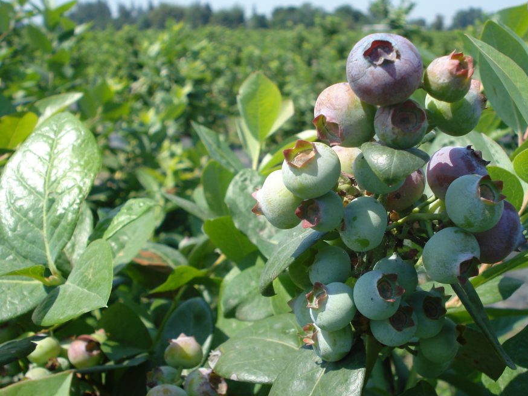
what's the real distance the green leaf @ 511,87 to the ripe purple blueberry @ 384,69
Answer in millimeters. It's about 46 mm.
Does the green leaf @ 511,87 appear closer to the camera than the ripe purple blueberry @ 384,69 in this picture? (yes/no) No
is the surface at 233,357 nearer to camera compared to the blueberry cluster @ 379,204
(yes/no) No
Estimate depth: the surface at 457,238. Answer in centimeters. I'd estimate 15.5 cm.
